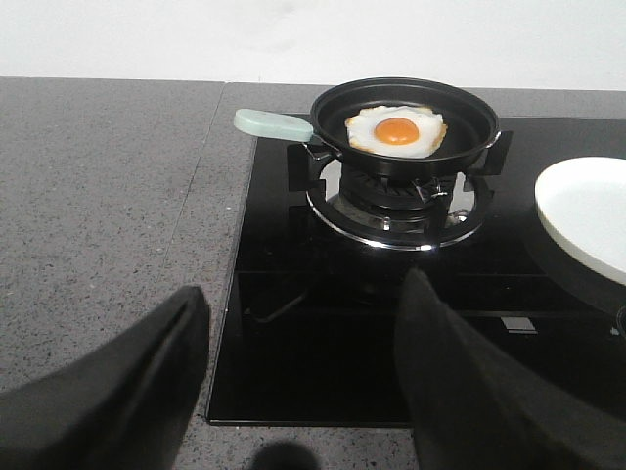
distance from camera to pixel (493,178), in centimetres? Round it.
51 cm.
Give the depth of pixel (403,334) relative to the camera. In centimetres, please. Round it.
The camera is 12 cm from pixel (403,334).
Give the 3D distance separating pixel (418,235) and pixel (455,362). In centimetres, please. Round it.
It comes to 33 cm.
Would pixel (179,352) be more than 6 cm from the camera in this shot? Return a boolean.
true
